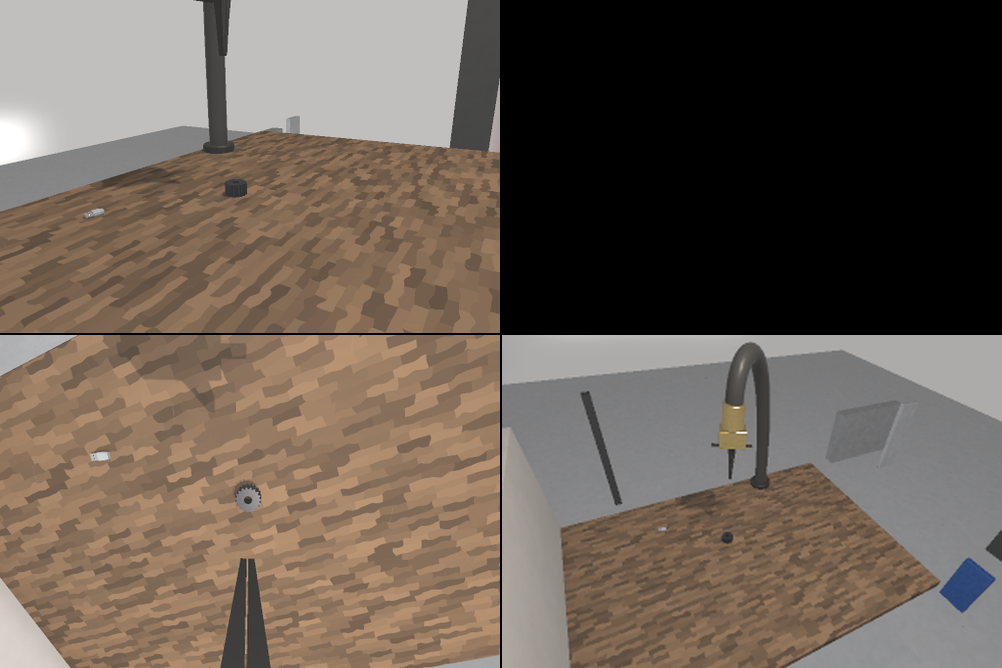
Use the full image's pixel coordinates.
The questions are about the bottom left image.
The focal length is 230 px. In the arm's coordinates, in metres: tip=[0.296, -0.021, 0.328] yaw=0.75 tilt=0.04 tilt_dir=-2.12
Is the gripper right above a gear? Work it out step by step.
Gear: at (248, 502)
Going straight down, the gripper lands at: (255, 470)
Offset right in the image ≈ -0.009 m
Offset up in the image ≈ -0.049 m
Image right, in the arm's axes = (cos(yaw), sin(yaw)) = (cos(0.75), sin(0.75)) = (0.732, 0.682)
Image up, in the arm's axes = (-sin(yaw), cos(yaw)) = (-0.682, 0.732)
Move = offset right × image right + offset up × image up = -0.009 × (0.732, 0.682) + (-0.049) × (-0.682, 0.732) = (0.027, -0.042) m
Goal = tip + move = (0.296, -0.021) + (0.027, -0.042) = (0.323, -0.063) m
Distance to move = √(0.027² + (-0.042)²) = 0.050 m
Lined up (within 0.02 m)? 0.050 ≥ 0.02, so no
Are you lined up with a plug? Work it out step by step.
Plug: at (101, 456)
Going straight down, the gripper lands at: (255, 470)
Offset right in the image ≈ -0.250 m
Offset up in the image ≈ 0.019 m
Image right, in the arm's axes = (cos(yaw), sin(yaw)) = (cos(0.75), sin(0.75)) = (0.732, 0.682)
Image up, in the arm's axes = (-sin(yaw), cos(yaw)) = (-0.682, 0.732)
Move = offset right × image right + offset up × image up = -0.250 × (0.732, 0.682) + 0.019 × (-0.682, 0.732) = (-0.196, -0.157) m
Goal = tip + move = (0.296, -0.021) + (-0.196, -0.157) = (0.100, -0.178) m
Distance to move = √((-0.196)² + (-0.157)²) = 0.251 m
Lined up (within 0.02 m)? 0.251 ≥ 0.02, so no
